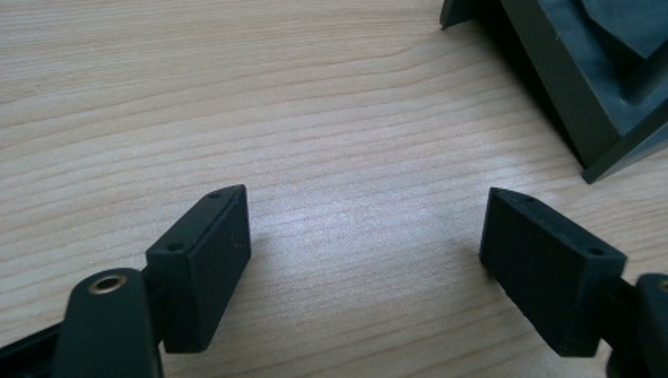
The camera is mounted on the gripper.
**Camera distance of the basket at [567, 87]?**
119 mm

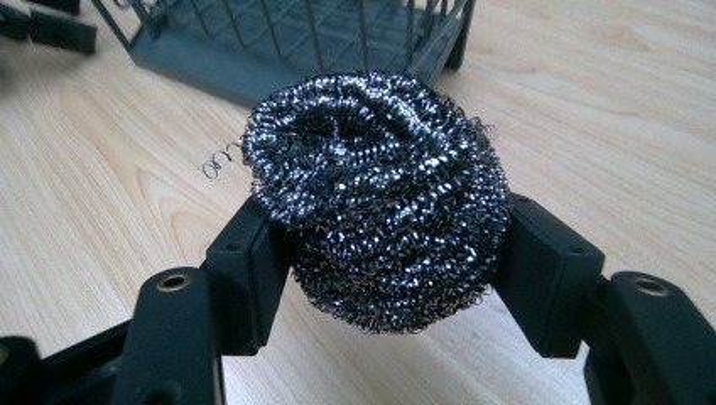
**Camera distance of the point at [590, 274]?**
69 mm

